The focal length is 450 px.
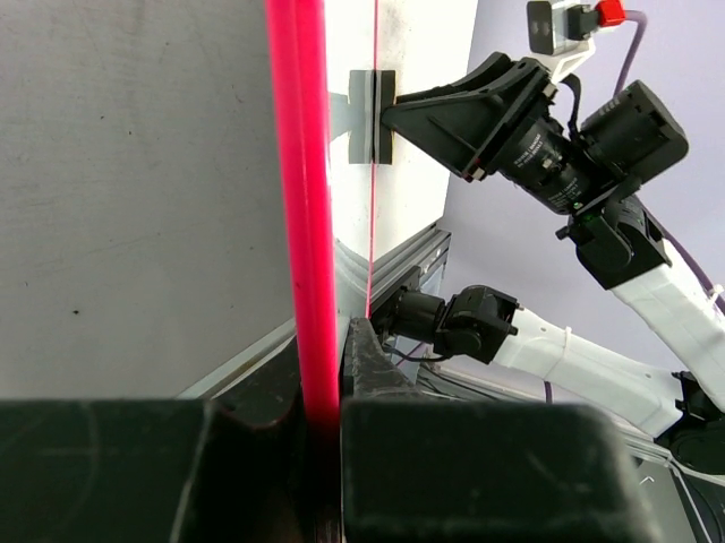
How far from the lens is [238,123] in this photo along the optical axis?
0.772ft

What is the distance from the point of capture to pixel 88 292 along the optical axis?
0.178 m

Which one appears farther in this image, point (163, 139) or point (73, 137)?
point (163, 139)

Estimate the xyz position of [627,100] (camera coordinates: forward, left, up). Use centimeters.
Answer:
(34.6, -21.5, 13.8)

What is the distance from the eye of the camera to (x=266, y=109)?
0.254 metres

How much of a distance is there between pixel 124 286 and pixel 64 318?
0.092ft

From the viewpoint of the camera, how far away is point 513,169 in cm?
37.8

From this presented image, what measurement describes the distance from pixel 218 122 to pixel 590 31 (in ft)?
0.967

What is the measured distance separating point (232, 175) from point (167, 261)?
0.199ft

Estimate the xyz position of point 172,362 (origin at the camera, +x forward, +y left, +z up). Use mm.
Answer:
(234, 96, -46)

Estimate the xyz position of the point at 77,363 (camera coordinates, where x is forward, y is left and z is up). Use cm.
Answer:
(18.1, 11.4, -3.6)

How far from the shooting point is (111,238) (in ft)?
0.596

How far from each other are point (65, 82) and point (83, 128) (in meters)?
0.016

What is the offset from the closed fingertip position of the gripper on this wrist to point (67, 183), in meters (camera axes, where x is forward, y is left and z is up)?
(0.010, 0.099, 0.050)

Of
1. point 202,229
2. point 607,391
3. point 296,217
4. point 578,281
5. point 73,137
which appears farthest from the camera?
point 578,281

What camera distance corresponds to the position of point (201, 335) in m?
0.249

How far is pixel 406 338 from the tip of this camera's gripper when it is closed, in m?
0.513

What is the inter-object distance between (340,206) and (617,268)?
10.18 inches

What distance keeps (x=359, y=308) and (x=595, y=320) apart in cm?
51.2

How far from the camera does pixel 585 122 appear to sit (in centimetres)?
37.9

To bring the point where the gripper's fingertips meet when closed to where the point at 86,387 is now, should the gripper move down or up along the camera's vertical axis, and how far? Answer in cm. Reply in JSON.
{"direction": "down", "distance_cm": 3.1}

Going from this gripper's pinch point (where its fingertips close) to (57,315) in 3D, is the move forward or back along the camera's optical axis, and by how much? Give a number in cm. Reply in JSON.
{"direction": "forward", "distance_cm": 1.9}

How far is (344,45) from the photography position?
317mm

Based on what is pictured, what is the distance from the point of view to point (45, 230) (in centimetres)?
15.7

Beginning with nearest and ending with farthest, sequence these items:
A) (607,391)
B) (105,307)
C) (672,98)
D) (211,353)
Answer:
1. (105,307)
2. (211,353)
3. (607,391)
4. (672,98)

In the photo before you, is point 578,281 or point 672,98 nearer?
point 672,98

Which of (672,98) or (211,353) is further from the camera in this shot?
(672,98)
